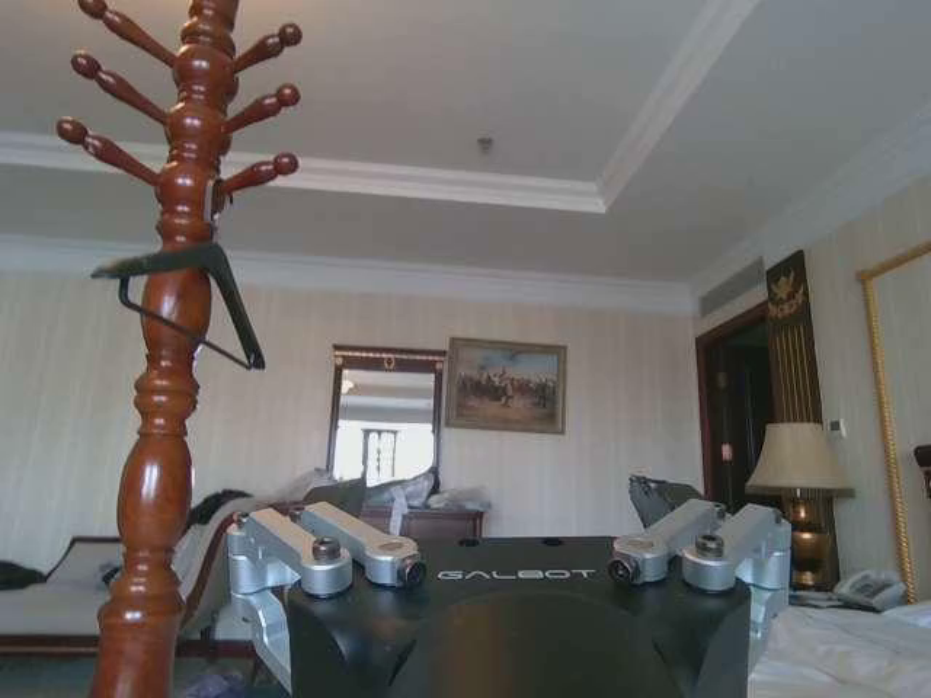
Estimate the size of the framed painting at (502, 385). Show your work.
True size ≈ 80.1 cm
Opposite edges: (448, 382), (564, 389)
Size in the image = √((564 − 448)² + (389 − 382)²) = 116 px
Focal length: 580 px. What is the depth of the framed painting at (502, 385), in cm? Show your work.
Depth = focal length × true size ÷ size in the image = 580 × 80.1 ÷ 116 = 400.5 cm
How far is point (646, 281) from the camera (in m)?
4.169
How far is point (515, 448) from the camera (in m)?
3.827
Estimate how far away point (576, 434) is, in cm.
389.8
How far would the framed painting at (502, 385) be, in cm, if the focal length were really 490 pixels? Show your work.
Depth = focal length × true size ÷ size in the image = 490 × 80.1 ÷ 116 = 338.4 cm
